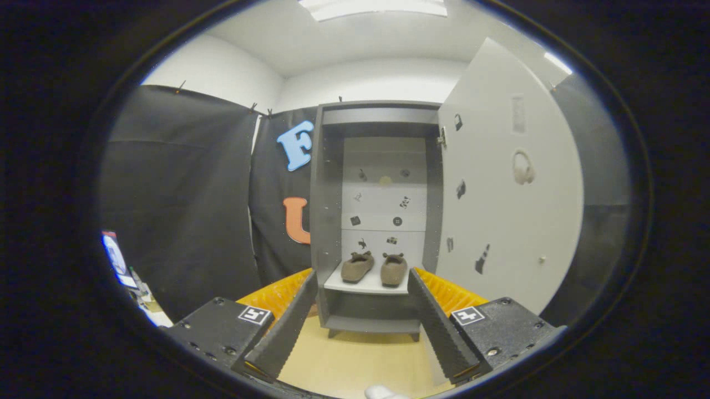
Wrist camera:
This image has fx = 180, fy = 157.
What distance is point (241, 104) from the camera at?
92.2 centimetres
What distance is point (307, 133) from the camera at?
103.4 centimetres
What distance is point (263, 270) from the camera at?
100.3 centimetres
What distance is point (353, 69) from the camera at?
120.4 centimetres
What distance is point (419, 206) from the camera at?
71.3 centimetres
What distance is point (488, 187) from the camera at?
22.8 centimetres
